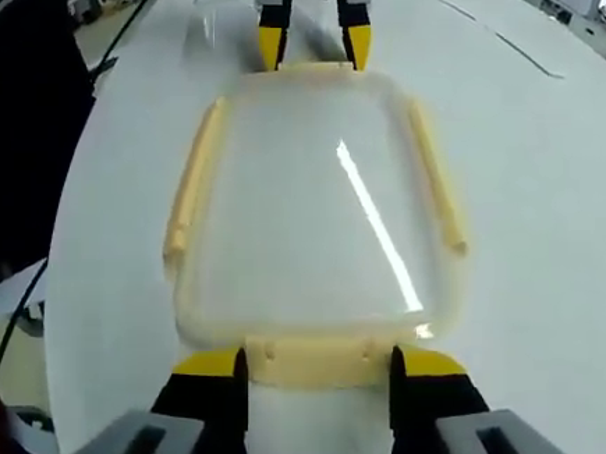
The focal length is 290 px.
Query: Give me the range from the camera to pixel (88, 270). Don't use digits.
Result: fifteen centimetres
Query: Depth reading at pixel (514, 394)? Don't use digits.
Result: ten centimetres
Query: What is the distance between the camera and pixel (174, 305)? Don't use digits.
Result: fourteen centimetres
Query: camera to pixel (184, 307) distance pls
Don't use digits.
Result: fourteen centimetres
Query: farther from camera: pixel (248, 444) or pixel (167, 106)?
Result: pixel (167, 106)
Query: the depth at pixel (511, 387)? Don't use digits.
Result: ten centimetres
Query: Please give distance of pixel (88, 270) from pixel (514, 394). Don't use digits.
Result: twenty-five centimetres
